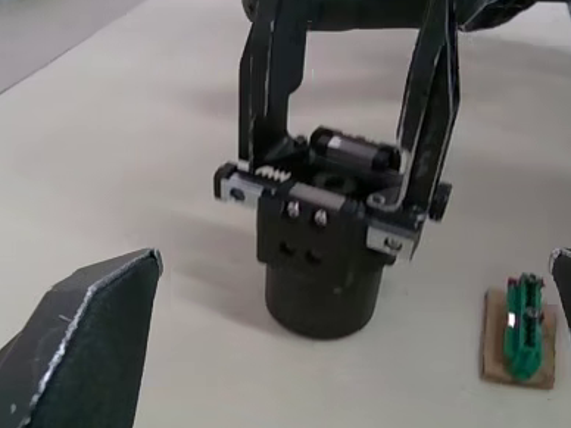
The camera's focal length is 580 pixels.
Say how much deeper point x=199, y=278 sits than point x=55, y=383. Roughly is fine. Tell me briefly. by 7 in
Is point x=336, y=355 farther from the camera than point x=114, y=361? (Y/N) Y
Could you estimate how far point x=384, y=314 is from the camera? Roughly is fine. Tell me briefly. I'd say 10 in.
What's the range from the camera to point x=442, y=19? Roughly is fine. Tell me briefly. The depth is 6 in.
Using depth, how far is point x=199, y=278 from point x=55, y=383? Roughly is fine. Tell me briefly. 7 in
